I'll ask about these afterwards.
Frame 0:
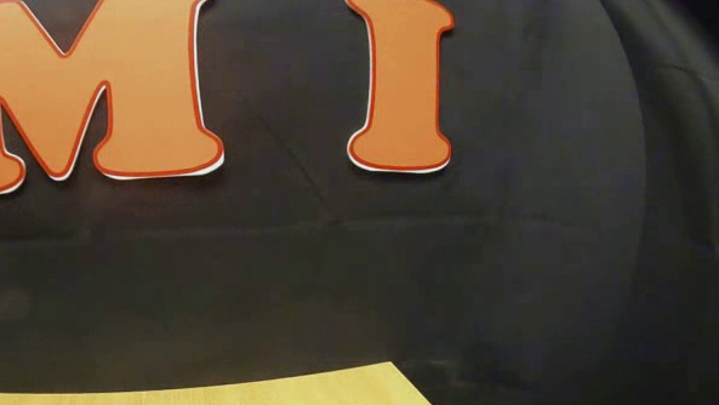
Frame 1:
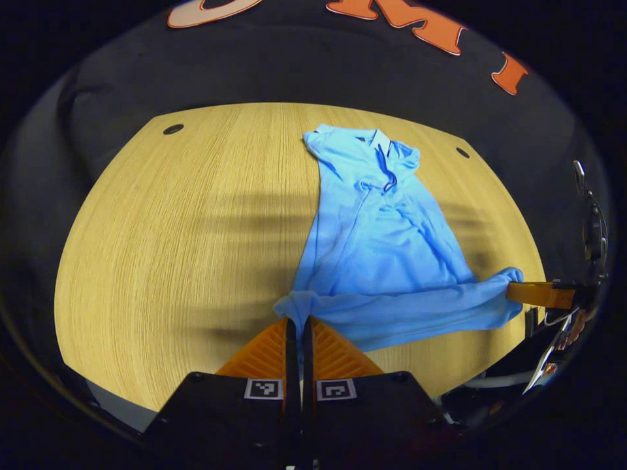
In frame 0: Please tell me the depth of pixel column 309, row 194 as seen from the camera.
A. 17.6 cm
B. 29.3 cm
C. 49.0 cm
C
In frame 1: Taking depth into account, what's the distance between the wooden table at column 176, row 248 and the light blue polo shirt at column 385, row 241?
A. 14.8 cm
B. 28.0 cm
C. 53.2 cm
B
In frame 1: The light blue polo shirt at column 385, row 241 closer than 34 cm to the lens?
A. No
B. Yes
B
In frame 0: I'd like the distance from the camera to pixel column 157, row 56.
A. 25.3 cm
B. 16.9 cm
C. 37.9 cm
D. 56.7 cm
C
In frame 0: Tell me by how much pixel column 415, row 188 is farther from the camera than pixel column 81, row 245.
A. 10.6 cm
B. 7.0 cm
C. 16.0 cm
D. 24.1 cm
C
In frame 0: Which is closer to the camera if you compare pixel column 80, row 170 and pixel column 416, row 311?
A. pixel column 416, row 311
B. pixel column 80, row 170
B
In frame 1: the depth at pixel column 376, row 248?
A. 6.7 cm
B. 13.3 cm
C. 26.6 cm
C
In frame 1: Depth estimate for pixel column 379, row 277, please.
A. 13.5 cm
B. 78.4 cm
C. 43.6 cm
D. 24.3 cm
D
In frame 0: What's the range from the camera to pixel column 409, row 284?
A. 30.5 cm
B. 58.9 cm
B
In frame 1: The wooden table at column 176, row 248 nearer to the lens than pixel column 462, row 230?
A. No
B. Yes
B
